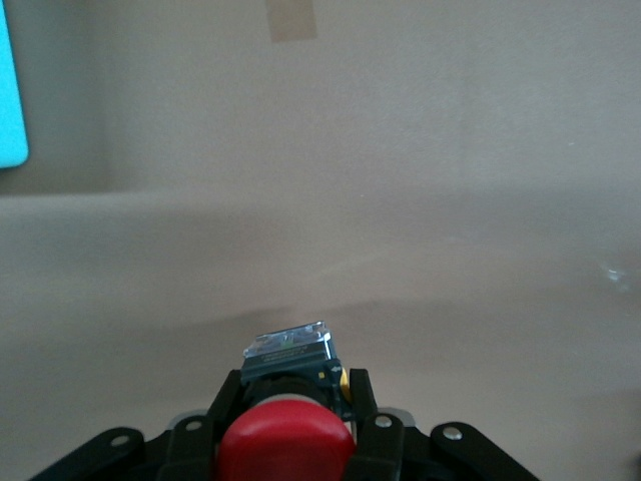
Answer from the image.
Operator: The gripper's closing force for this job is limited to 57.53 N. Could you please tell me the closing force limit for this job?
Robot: 57.53 N
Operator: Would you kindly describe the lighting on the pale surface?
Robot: The lighting is soft and somewhat dim, with faint shadows and reflections on the surface.
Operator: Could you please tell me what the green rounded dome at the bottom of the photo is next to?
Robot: The dome is red, and it's next to black gripper parts.
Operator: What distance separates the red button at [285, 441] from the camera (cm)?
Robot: 10.2
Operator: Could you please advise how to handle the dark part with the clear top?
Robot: Hold it gently by its sturdier dark body and avoid pressing on the clear top.
